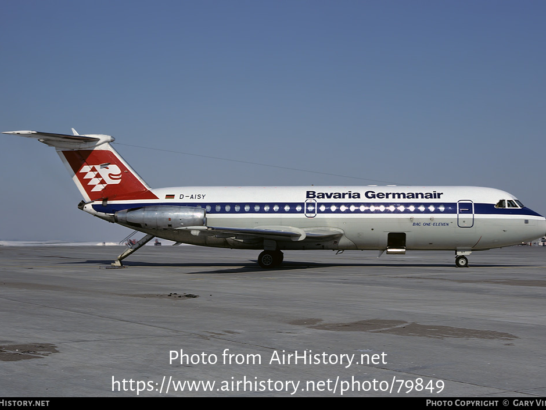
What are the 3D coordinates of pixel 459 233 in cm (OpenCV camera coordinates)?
(946, 145, 2966)

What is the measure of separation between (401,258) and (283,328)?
33562mm

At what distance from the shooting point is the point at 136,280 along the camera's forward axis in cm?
2323

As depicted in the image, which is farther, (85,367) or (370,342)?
(370,342)

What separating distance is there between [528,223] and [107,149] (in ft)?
73.8

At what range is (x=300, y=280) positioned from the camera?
2287 centimetres

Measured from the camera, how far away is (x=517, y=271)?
28.4 metres

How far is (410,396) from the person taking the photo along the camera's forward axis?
6.69 metres

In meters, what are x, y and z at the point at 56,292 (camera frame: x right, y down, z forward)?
(-6.74, 2.72, 18.29)

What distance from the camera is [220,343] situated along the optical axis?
9.69 meters

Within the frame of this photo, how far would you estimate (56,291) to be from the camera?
18680mm

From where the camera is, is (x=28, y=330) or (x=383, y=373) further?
(x=28, y=330)

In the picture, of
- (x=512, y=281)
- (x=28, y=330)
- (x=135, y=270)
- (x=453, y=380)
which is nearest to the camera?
(x=453, y=380)

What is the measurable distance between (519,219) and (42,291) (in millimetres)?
22889

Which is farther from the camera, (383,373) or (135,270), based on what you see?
(135,270)

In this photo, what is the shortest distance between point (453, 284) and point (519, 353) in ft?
41.6

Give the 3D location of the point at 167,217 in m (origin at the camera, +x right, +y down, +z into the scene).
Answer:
(-5.38, 0.65, 29.89)

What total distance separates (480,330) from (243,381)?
5881 millimetres

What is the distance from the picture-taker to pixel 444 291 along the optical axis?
18.7m

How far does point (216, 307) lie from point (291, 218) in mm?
15925

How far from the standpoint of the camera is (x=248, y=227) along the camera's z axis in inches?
1209

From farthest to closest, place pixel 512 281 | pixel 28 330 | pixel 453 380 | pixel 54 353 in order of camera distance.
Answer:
pixel 512 281, pixel 28 330, pixel 54 353, pixel 453 380

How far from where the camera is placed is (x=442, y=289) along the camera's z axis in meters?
19.4
